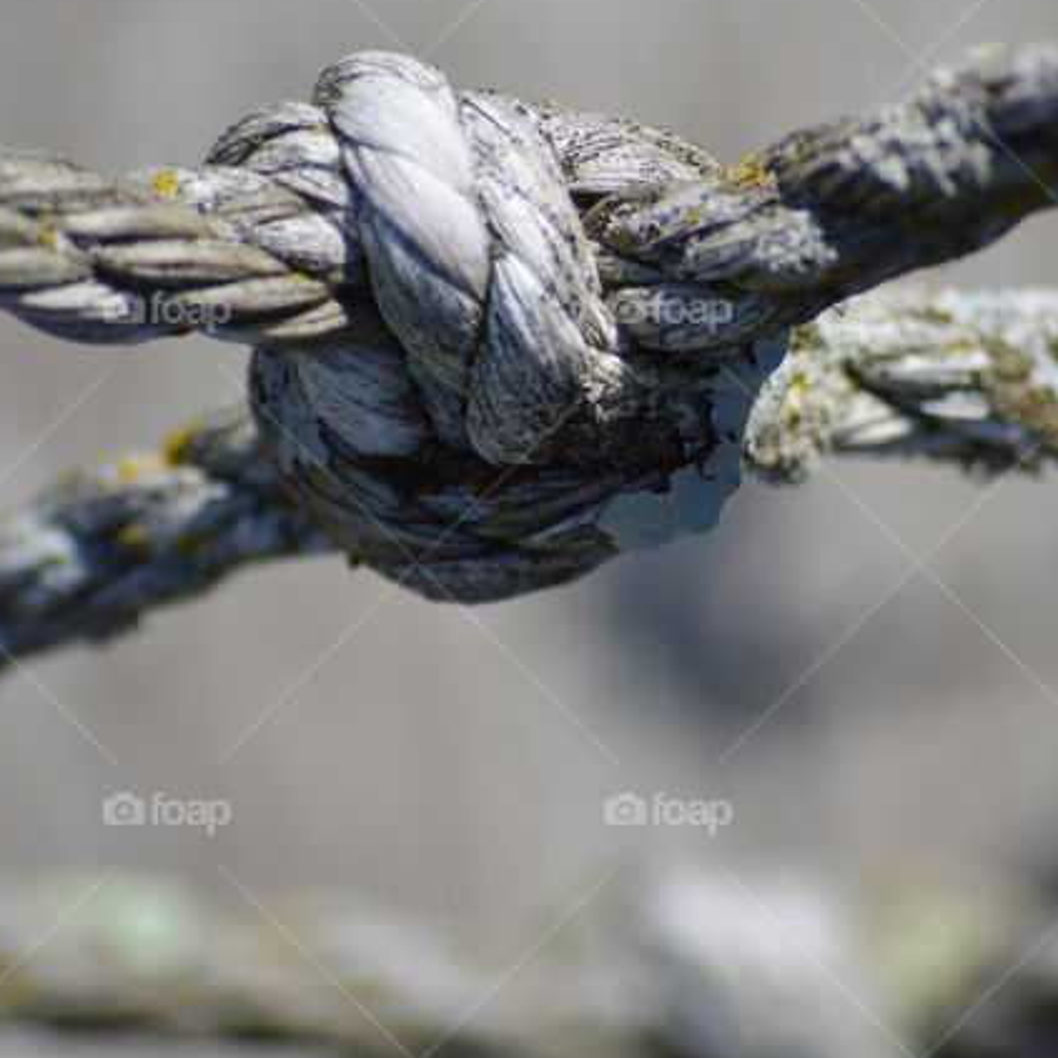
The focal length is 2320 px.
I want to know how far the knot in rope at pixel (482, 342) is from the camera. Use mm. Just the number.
115

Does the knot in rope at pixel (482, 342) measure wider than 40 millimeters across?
no

